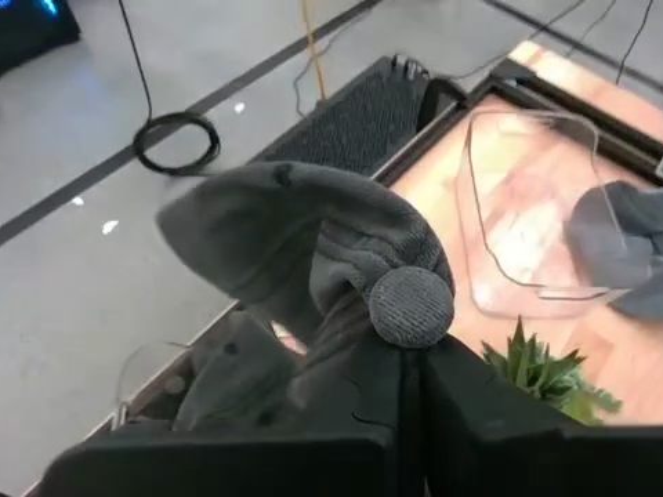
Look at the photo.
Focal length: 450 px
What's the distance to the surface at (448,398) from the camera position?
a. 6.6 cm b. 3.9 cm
a.
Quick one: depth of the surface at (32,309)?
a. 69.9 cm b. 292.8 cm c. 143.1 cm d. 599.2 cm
c.
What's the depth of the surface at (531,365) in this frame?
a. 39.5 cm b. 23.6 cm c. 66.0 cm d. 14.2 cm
a.
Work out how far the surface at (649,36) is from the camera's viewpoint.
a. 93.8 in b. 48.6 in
a.
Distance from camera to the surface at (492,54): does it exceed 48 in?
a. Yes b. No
a.
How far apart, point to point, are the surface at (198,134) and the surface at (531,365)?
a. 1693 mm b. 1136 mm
a.
